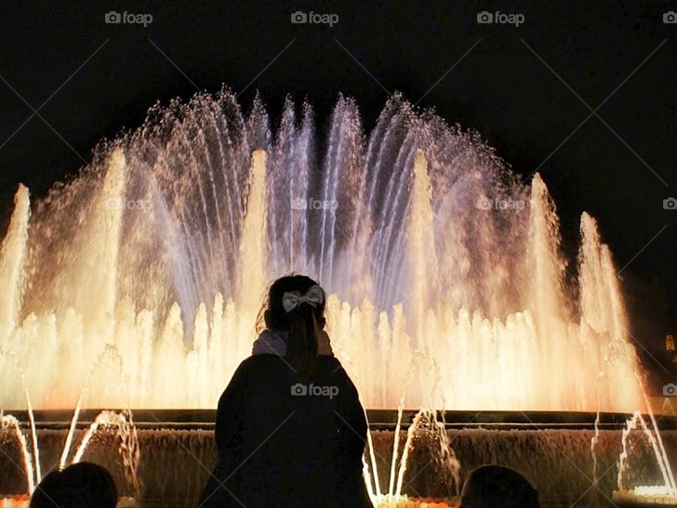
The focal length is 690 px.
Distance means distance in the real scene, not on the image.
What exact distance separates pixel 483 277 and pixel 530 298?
3020 millimetres

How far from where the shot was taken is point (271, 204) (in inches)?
728

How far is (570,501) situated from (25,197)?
15753mm

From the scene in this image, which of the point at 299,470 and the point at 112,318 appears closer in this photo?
the point at 299,470

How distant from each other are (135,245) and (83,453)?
38.1 ft

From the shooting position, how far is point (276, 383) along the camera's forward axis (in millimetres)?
2894

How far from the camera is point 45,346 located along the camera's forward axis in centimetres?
1530

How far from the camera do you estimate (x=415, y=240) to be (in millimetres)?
18892

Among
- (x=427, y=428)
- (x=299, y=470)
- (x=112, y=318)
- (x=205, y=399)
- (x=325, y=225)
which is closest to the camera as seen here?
(x=299, y=470)

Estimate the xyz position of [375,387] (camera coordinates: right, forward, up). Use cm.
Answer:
(81, 1551, -297)

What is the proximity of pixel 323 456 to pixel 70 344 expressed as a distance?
13.8m

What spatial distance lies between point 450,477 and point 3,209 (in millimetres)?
29404

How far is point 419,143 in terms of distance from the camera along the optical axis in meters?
19.3

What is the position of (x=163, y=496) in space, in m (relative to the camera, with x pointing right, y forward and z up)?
(-2.06, 8.04, -2.85)

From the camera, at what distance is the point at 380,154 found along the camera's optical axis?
1926 cm

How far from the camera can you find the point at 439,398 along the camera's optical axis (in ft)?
48.7

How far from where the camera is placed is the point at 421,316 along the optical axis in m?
18.4

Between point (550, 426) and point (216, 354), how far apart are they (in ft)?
26.3

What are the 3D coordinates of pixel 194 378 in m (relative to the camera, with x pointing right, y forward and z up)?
(-3.10, 14.78, -2.68)

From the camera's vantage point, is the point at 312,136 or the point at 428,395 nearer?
the point at 428,395

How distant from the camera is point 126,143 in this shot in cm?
1772

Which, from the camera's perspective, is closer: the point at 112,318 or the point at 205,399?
the point at 205,399

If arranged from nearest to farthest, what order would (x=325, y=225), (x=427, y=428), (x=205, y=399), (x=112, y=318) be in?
(x=427, y=428) < (x=205, y=399) < (x=112, y=318) < (x=325, y=225)
